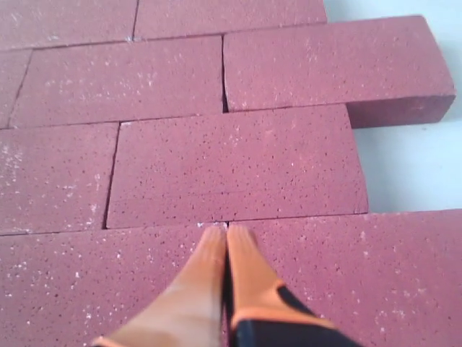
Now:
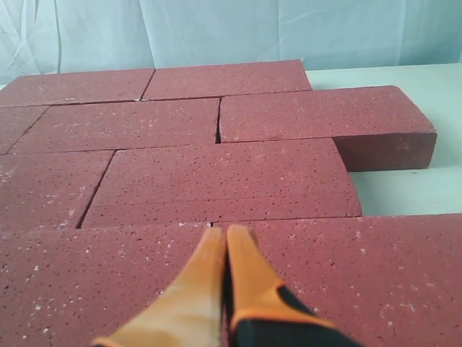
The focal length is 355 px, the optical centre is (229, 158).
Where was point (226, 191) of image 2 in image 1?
[238, 182]
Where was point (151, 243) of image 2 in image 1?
[175, 246]
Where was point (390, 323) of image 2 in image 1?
[382, 329]
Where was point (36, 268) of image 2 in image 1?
[77, 275]
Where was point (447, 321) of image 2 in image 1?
[429, 326]
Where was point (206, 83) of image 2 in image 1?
[204, 9]
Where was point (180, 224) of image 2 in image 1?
[198, 224]
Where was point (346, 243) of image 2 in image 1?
[351, 246]
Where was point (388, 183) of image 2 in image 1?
[396, 143]
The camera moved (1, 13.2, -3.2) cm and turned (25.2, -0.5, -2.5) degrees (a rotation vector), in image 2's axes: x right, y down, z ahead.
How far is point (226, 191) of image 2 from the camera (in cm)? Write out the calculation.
In image 1: (238, 182)
Lens distortion: small
With the camera's turn undone = (238, 182) rotated by (-25.2, 0.5, 2.5) degrees = (238, 356)
Shift in y = 356 - 191 = 165 px
Pixels from centre = 356 - 158 = 198 px
Depth = (focal length · move down - pixels from centre · move ahead) / shift = (355 · 13.2 - 198 · (-3.2)) / 165 = (4686 - (-633.6)) / 165 = 5319.6 / 165 = 32.2 cm
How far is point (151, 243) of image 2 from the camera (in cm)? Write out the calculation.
In image 1: (175, 246)
Lens distortion: small
With the camera's turn undone = (175, 246) rotated by (-25.2, 0.5, 2.5) degrees = (156, 443)
Shift in y = 443 - 243 = 200 px
Pixels from centre = 443 - 158 = 285 px
Depth = (focal length · move down - pixels from centre · move ahead) / shift = (355 · 13.2 - 285 · (-3.2)) / 200 = (4686 - (-912)) / 200 = 5598 / 200 = 28.0 cm
